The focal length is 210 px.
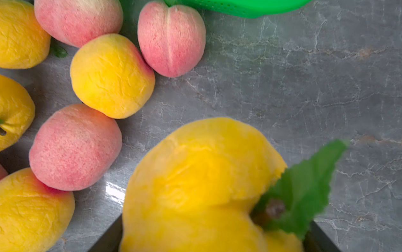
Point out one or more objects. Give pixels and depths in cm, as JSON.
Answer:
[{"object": "yellow peach", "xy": [198, 196], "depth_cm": 7.2}]

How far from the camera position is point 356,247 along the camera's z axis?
10.15 inches

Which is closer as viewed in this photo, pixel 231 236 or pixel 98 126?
pixel 231 236

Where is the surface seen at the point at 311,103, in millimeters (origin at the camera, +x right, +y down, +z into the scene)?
(138, -26, 261)

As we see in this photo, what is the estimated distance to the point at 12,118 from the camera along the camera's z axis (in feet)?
0.779

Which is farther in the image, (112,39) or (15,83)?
(15,83)

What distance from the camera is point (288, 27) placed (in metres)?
0.262

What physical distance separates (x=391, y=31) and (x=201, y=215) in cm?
33.7

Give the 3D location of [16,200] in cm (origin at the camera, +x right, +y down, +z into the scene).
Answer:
(-16.8, 6.2, 21.2)

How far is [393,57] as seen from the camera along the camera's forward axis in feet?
0.838

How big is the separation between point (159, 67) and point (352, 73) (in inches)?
9.28

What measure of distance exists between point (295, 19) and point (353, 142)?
0.160 metres

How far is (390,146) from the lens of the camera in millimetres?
256

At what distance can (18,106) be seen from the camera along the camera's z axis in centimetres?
23.6

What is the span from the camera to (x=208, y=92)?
0.876 ft

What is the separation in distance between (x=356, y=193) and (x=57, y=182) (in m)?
0.322

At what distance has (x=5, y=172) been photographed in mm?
263

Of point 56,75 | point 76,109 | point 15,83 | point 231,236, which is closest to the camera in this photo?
point 231,236
